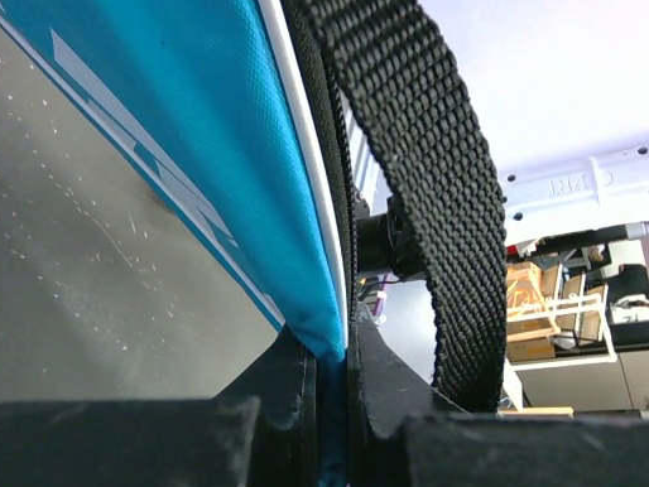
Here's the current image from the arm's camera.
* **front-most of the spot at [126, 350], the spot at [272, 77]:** The spot at [272, 77]
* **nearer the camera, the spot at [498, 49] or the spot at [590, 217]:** The spot at [590, 217]
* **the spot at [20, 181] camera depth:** 26.6 centimeters
